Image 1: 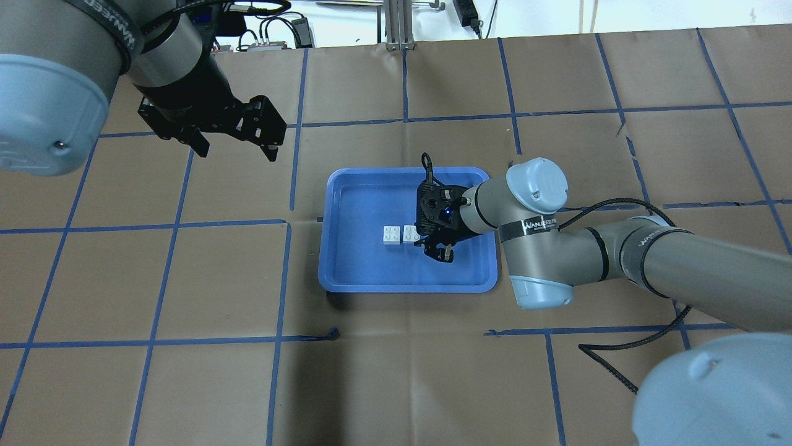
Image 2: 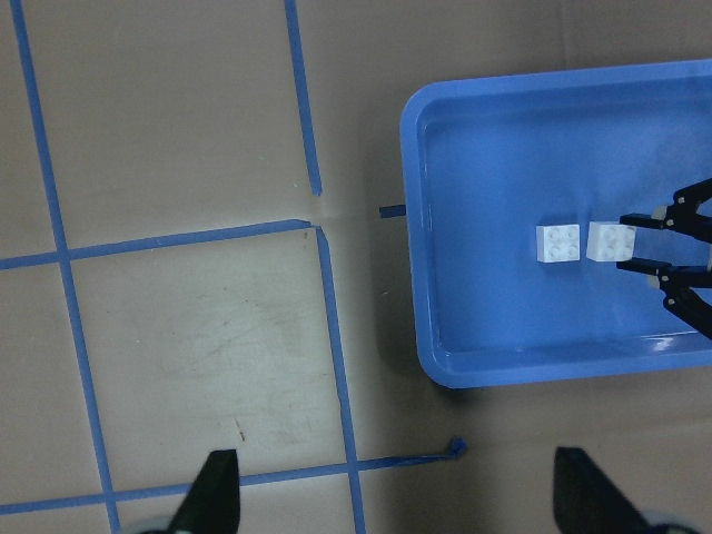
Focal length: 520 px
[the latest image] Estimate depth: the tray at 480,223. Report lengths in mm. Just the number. 476
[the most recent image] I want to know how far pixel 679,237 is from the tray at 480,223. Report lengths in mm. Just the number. 186
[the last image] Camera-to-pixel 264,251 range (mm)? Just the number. 478
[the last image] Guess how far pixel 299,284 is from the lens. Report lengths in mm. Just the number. 482
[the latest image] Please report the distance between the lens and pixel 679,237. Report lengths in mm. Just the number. 478
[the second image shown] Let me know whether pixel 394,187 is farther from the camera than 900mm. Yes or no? No
